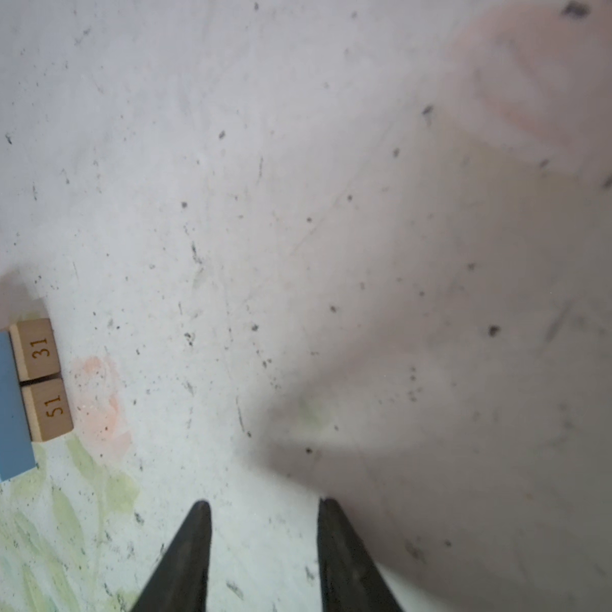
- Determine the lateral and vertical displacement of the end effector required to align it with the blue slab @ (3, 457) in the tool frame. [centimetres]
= left: 11.1, down: 2.7
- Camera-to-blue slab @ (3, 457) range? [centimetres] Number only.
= 14.8
